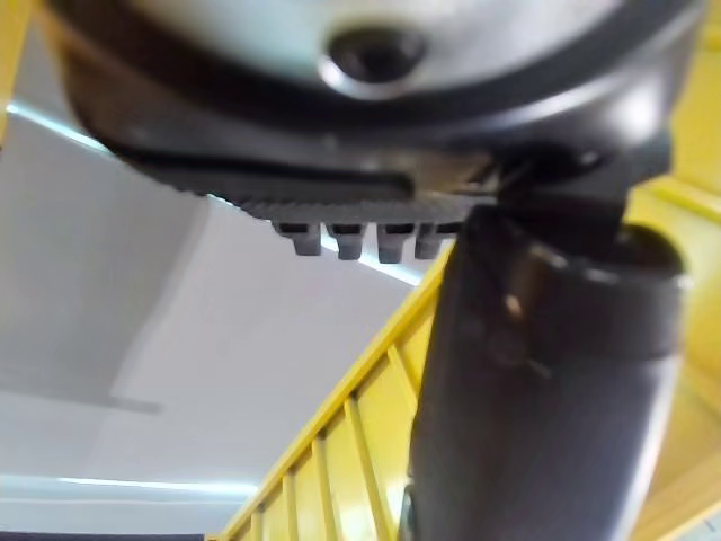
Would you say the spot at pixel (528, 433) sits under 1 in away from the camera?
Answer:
nope
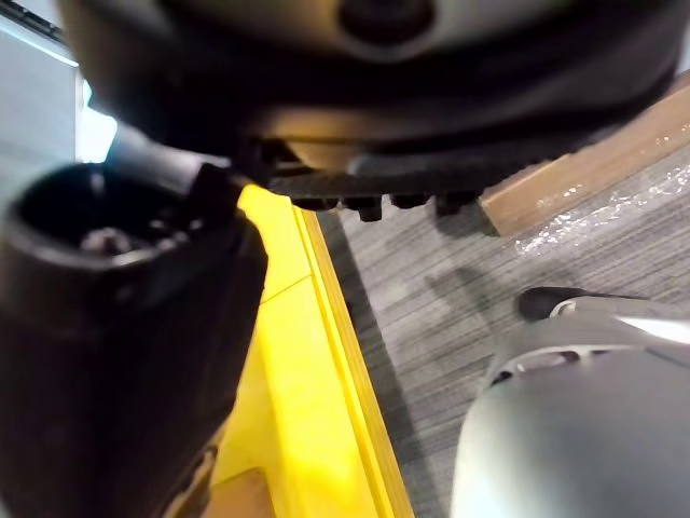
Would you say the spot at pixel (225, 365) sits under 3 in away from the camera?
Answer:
yep
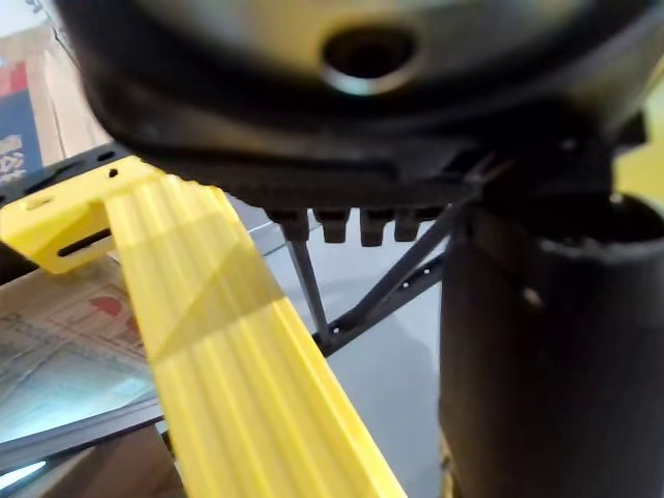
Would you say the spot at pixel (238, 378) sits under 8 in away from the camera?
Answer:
yep
